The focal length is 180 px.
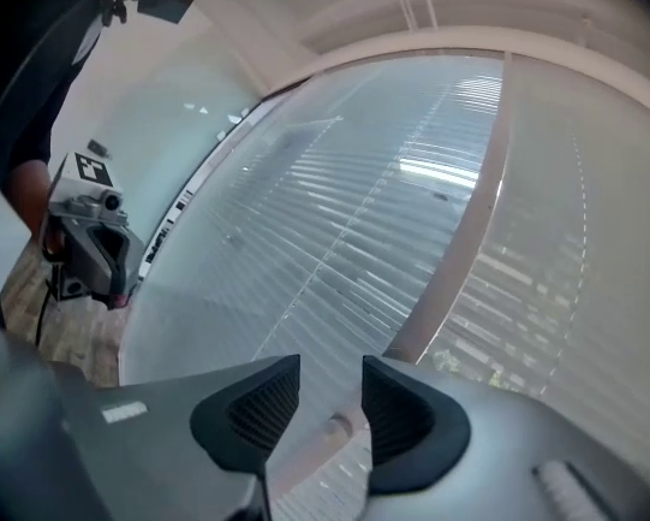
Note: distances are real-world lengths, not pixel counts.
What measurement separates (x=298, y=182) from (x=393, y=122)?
0.261 metres

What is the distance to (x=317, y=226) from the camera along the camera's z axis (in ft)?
1.045

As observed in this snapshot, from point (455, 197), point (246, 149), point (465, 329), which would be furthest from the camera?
point (246, 149)

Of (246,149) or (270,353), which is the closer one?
(270,353)

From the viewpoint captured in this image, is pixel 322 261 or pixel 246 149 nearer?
pixel 322 261

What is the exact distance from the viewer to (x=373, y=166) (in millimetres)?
313

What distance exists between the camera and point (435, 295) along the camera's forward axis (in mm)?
167

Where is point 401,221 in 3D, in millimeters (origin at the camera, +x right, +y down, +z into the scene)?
(105, -54, 235)

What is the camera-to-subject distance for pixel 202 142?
121.6 cm

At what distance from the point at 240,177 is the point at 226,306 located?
0.471 meters

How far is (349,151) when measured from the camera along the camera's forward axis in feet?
1.215

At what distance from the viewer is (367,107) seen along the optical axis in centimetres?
42.2

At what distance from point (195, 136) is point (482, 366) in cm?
194.3

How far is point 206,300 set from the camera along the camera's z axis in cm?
40.6

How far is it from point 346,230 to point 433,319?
0.583 feet

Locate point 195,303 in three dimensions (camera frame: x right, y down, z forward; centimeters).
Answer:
(-35.3, 11.4, 42.6)

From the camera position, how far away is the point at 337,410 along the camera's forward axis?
16.6 centimetres

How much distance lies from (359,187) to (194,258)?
0.554 metres

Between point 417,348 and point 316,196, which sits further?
point 316,196

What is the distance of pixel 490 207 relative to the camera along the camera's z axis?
0.547 feet

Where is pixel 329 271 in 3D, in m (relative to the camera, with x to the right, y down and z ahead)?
(0.007, 0.016, 0.265)

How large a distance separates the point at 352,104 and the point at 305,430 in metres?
0.773

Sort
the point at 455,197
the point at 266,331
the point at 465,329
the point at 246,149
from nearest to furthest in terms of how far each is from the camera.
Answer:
the point at 465,329 < the point at 455,197 < the point at 266,331 < the point at 246,149
